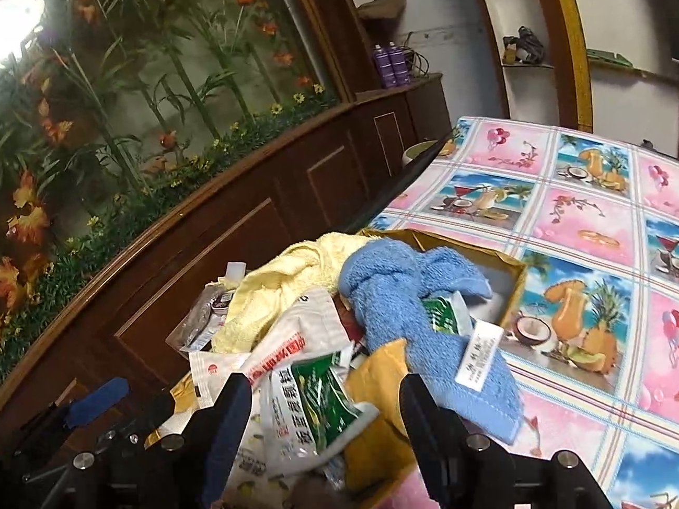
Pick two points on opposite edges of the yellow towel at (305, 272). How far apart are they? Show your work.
True size ≈ 15.6 cm
Opposite edges: (214, 335), (362, 235)
Size in the image = √((362 - 214)² + (335 - 235)²) = 179 px
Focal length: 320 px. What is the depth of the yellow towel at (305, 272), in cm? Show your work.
Distance from the camera = focal length · true size / size in the image = 320 · 15.6 / 179 = 27.9 cm
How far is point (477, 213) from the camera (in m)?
0.342
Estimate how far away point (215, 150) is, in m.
0.915
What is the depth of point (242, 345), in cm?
23.9
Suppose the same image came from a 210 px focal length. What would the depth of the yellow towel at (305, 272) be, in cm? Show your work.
Distance from the camera = focal length · true size / size in the image = 210 · 15.6 / 179 = 18.3 cm
